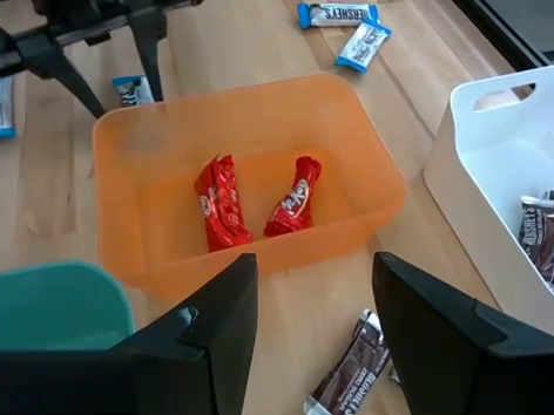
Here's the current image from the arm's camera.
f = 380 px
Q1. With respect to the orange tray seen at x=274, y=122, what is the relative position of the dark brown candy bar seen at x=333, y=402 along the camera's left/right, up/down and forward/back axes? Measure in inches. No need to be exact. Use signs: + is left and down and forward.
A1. -2, 7, -3

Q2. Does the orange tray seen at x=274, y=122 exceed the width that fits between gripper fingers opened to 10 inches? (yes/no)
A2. no

